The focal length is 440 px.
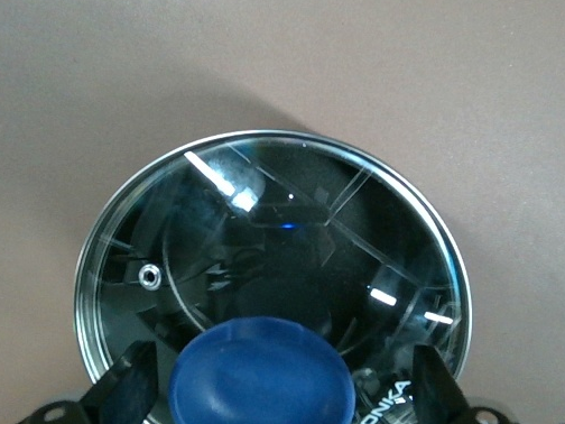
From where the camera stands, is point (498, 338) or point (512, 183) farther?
point (498, 338)

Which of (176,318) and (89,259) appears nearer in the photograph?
(89,259)

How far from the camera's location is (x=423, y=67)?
236 millimetres

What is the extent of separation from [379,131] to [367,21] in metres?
0.060

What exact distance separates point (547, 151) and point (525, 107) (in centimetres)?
3.0

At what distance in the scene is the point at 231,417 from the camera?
0.476 ft

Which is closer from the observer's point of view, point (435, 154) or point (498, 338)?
point (435, 154)

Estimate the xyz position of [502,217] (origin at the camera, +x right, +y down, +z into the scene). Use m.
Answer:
(0.132, 0.003, 0.251)

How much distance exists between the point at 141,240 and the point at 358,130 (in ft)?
0.429

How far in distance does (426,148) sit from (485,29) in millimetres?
72

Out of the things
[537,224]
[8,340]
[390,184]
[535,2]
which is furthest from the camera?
[8,340]

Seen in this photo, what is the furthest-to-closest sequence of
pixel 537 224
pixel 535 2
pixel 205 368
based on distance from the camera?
pixel 537 224
pixel 535 2
pixel 205 368

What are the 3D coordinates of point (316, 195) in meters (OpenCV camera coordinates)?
(0.018, -0.008, 0.225)

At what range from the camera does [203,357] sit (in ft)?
0.471

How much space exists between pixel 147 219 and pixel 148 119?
3.38 inches

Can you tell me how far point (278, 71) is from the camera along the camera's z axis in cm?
24.3

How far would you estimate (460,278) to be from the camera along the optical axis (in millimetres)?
178

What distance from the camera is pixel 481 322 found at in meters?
0.268

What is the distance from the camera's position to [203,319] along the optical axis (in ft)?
0.758

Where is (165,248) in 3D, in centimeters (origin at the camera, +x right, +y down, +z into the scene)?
(-5.5, 1.7, 21.0)

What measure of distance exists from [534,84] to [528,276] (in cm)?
11.5

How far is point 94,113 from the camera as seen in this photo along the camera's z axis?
0.258 metres

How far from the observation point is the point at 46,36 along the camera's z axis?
0.250 metres
